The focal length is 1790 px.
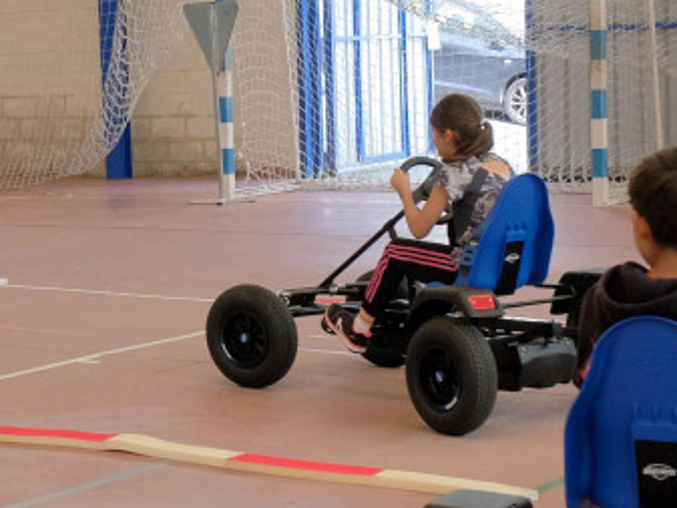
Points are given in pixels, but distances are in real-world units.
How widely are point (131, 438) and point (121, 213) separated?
26.3 feet

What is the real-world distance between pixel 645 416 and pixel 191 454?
8.49 feet

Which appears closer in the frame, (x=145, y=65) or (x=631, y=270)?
(x=631, y=270)

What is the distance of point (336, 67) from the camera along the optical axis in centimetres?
1641

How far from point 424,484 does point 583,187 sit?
9.82 m

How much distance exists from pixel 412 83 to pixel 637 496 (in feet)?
46.6

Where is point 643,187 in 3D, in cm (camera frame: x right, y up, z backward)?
(54, 12, -326)

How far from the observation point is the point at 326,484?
519 centimetres

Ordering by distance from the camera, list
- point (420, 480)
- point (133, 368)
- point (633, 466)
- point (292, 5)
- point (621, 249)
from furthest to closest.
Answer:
point (292, 5), point (621, 249), point (133, 368), point (420, 480), point (633, 466)

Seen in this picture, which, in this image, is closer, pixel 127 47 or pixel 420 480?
pixel 420 480

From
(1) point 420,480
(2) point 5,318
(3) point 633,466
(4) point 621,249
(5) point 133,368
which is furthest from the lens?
(4) point 621,249

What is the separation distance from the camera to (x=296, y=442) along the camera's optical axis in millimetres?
5770

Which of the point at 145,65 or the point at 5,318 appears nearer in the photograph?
the point at 5,318

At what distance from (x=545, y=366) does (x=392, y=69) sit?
11272 mm

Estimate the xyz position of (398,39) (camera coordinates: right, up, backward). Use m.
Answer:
(0.56, 2.01, -17.02)

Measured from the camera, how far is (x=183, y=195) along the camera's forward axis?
1497 centimetres

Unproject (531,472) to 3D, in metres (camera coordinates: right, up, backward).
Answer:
(0.56, -0.64, -5.30)

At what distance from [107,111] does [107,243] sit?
17.4 ft

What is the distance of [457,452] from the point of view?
556 cm

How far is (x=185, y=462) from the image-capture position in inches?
216

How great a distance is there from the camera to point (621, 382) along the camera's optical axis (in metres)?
3.14

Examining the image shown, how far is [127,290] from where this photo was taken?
9.40 m

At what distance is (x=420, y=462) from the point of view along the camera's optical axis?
5.44m
